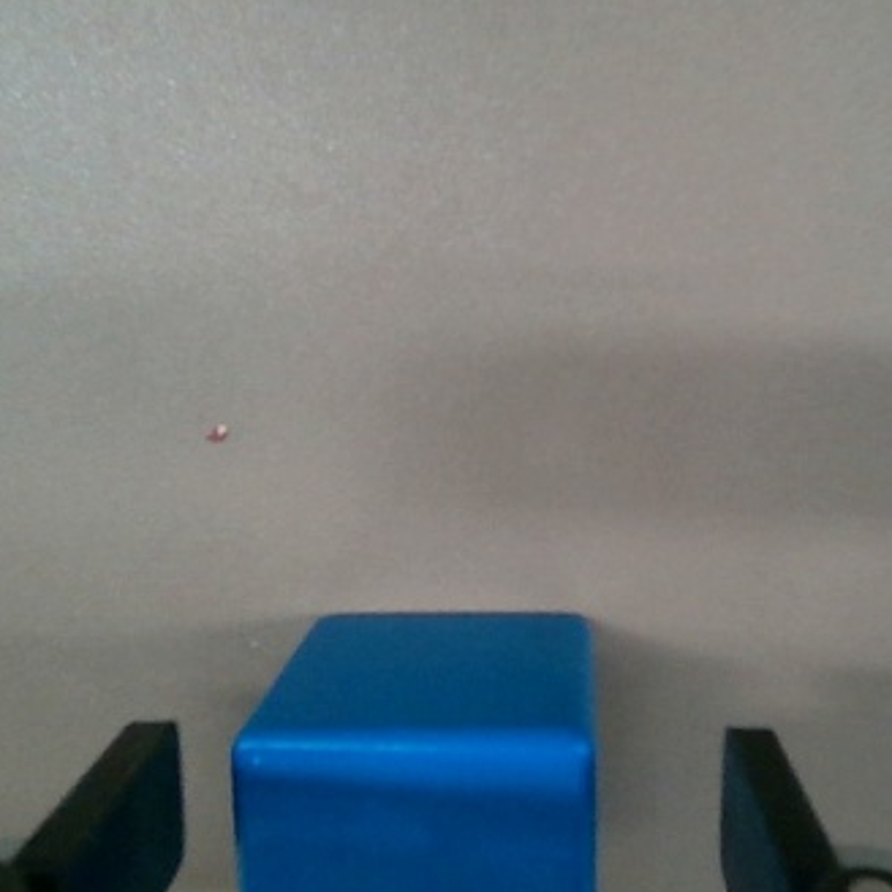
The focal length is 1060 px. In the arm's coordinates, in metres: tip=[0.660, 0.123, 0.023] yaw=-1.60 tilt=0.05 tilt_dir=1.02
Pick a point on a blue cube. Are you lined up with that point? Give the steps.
Blue cube: pixel (420, 828)
Spot straight below the gripper: (462, 765)
Gap right in the picture ≈ -0.004 m
Gap up in the picture ≈ 0.001 m
Picture right, in the arm's axes = (cos(yaw), sin(yaw)) = (cos(-1.60), sin(-1.60)) = (-0.029, -1.000)
Picture up, in the arm's axes = (-sin(yaw), cos(yaw)) = (1.000, -0.029)
Move = gap right × picture right + gap up × picture up = -0.004 × (-0.029, -1.000) + 0.001 × (1.000, -0.029) = (0.001, 0.004) m
New position = tip + move = (0.660, 0.123) + (0.001, 0.004) = (0.661, 0.127) m
Length of the move = √(0.001² + 0.004²) = 0.004 m
Lined up (within 0.02 m)? 0.004 < 0.02, so yes
